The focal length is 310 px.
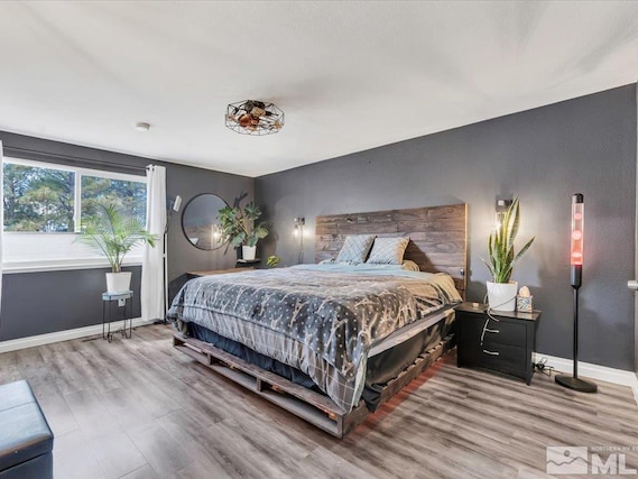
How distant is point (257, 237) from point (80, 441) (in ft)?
13.0

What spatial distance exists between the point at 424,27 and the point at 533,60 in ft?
3.14

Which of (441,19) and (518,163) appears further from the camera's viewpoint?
(518,163)

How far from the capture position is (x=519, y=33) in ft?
6.41

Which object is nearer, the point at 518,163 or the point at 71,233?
the point at 518,163

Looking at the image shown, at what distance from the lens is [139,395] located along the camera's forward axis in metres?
2.40

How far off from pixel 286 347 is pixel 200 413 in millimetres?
792

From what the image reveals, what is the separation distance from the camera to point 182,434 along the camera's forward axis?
1.93m

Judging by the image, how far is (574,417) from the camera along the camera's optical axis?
2217 mm

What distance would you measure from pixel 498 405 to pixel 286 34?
297 cm

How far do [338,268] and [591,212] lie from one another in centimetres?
246

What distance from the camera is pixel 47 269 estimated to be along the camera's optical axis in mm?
3629

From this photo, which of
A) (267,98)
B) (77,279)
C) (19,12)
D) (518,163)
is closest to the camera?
(19,12)

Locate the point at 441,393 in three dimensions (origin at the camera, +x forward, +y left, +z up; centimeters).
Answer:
(254, -98, -124)

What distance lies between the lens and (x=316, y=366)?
1979 millimetres

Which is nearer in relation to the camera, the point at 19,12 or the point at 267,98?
the point at 19,12

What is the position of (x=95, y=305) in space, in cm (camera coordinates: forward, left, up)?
(402, 304, -90)

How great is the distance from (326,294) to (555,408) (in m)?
1.86

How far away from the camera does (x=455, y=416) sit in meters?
2.20

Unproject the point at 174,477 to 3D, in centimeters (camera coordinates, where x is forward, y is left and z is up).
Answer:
(158, 77, -125)

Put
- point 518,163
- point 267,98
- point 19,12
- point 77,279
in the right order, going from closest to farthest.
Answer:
point 19,12 < point 267,98 < point 518,163 < point 77,279

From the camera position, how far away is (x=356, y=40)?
6.50ft

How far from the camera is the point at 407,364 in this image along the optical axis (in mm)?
2512
